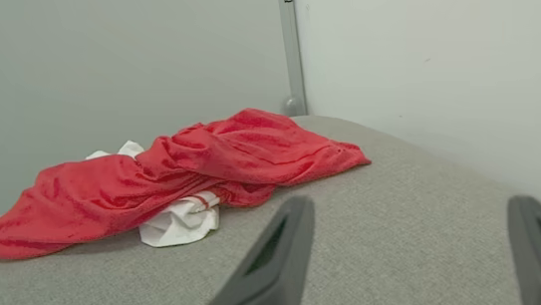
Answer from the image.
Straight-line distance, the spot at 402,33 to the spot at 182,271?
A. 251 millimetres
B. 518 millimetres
B.
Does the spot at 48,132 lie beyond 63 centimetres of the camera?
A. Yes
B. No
A.
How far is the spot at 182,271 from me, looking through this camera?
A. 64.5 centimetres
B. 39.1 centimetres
B.
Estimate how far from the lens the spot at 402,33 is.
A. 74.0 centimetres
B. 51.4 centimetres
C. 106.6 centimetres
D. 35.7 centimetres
A.
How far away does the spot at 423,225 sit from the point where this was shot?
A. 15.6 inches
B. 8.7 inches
A.
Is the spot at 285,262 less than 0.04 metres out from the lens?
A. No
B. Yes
A.
